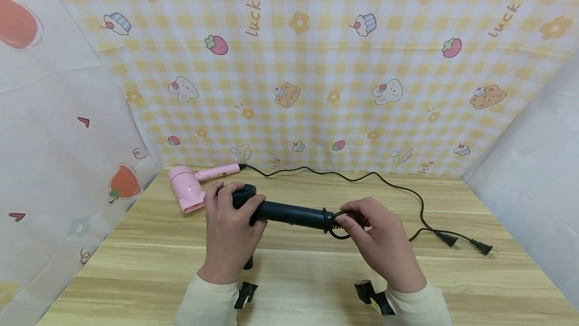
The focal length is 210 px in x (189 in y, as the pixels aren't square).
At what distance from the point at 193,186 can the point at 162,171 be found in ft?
0.586

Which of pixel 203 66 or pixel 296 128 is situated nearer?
pixel 203 66

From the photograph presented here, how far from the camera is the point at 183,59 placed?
469mm

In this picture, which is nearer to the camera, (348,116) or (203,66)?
(203,66)

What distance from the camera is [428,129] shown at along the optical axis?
1.958 feet

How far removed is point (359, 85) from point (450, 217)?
0.467 m

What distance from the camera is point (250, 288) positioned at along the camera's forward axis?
345 millimetres

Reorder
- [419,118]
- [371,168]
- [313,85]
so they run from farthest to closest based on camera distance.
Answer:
1. [371,168]
2. [419,118]
3. [313,85]

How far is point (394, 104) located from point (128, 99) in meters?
0.658

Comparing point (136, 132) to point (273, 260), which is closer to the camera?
point (273, 260)

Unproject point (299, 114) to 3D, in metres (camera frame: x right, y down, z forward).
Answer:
(0.017, -0.144, 0.567)

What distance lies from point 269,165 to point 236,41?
15.53 inches

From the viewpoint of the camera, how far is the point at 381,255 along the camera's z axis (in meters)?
0.271

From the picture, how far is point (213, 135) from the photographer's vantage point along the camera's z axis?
24.69 inches

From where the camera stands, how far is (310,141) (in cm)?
62.9

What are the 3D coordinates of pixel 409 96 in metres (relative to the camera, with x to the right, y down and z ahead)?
(0.285, -0.180, 0.518)

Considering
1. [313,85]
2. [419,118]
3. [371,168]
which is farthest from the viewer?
[371,168]

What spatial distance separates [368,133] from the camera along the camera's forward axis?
608mm

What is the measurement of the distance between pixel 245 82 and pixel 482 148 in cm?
68.9

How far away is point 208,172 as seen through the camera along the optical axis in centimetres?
62.9

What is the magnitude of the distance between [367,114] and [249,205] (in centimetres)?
42.0

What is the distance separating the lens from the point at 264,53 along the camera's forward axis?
1.490 ft

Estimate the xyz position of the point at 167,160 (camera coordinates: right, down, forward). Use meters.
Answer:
(-0.407, -0.009, 0.687)
